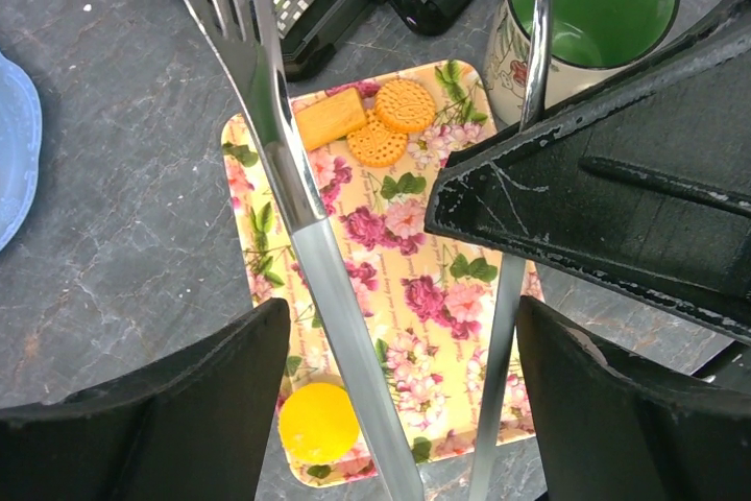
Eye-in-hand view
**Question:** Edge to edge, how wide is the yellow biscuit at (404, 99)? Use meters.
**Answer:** Approximately 0.048 meters.

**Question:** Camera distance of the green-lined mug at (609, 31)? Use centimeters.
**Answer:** Approximately 29.7 centimeters.

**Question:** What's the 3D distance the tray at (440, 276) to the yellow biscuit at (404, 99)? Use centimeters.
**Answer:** Approximately 14.0 centimeters.

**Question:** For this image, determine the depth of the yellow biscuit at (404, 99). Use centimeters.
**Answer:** Approximately 35.0 centimeters.

